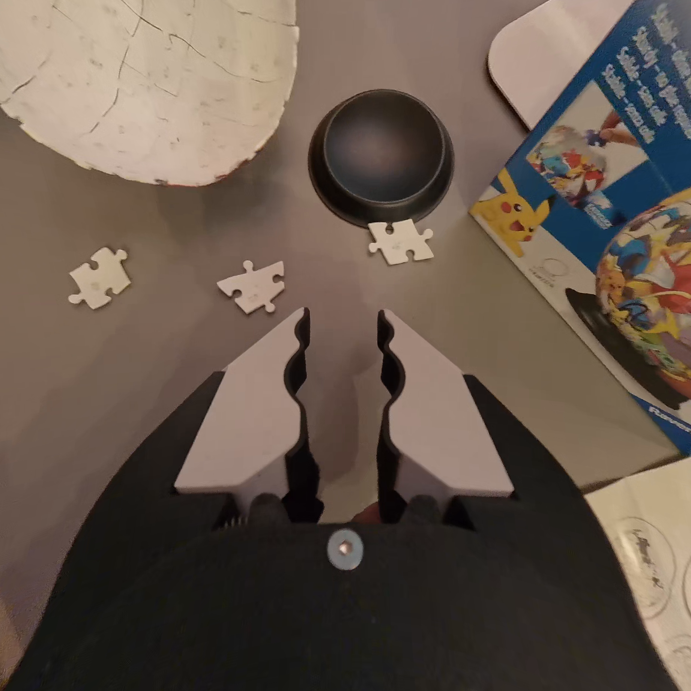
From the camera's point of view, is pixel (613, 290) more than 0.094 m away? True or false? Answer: true
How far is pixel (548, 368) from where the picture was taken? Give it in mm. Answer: 182 mm
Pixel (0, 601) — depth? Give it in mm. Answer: 167 mm
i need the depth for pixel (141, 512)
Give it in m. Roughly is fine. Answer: 0.06 m
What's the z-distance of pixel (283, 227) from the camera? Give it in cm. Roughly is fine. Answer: 19 cm
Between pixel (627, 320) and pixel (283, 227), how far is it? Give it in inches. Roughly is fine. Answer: 7 in
